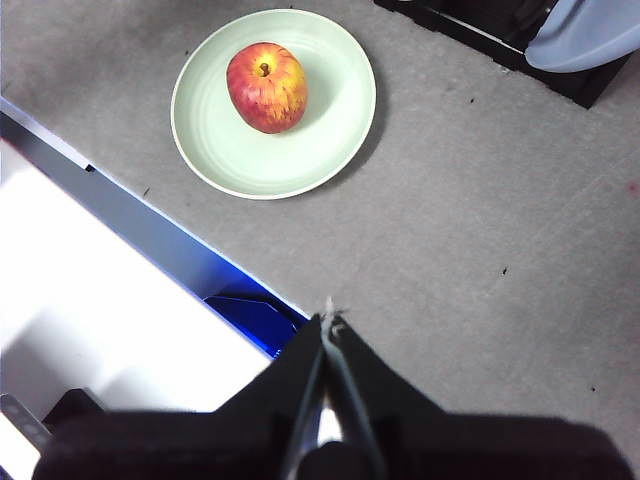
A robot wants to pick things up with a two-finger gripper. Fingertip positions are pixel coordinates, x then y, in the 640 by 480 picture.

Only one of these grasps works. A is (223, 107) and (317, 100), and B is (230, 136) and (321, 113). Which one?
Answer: A

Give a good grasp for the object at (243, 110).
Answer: [[226, 112], [315, 71]]

